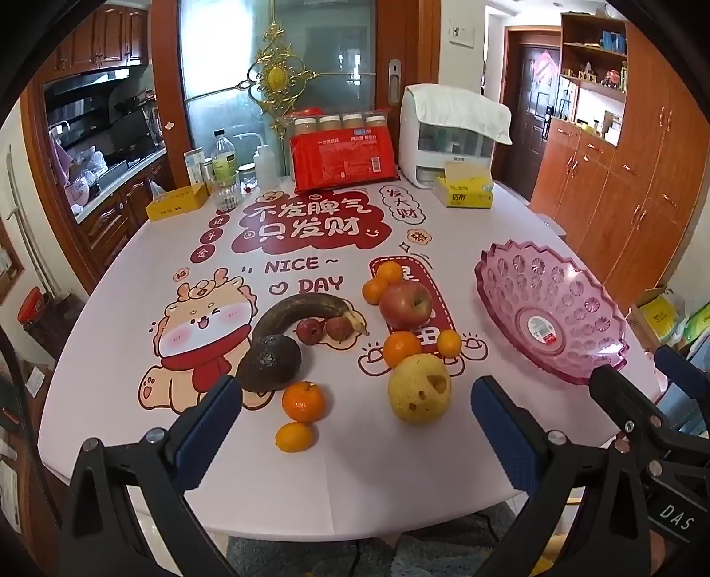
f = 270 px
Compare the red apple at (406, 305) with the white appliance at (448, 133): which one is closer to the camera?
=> In the depth comparison of the red apple at (406, 305) and the white appliance at (448, 133), the closer one is the red apple.
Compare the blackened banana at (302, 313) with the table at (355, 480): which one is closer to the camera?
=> In the depth comparison of the blackened banana at (302, 313) and the table at (355, 480), the closer one is the table.
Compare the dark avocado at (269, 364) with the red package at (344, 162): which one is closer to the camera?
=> In the depth comparison of the dark avocado at (269, 364) and the red package at (344, 162), the closer one is the dark avocado.
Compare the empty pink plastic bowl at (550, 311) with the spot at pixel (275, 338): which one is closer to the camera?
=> In the depth comparison of the empty pink plastic bowl at (550, 311) and the spot at pixel (275, 338), the closer one is the spot at pixel (275, 338).
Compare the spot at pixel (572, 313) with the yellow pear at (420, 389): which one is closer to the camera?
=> In the depth comparison of the spot at pixel (572, 313) and the yellow pear at (420, 389), the closer one is the yellow pear at (420, 389).
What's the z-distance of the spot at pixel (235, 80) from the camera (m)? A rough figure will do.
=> The camera sees the spot at pixel (235, 80) at a depth of 0.56 m.
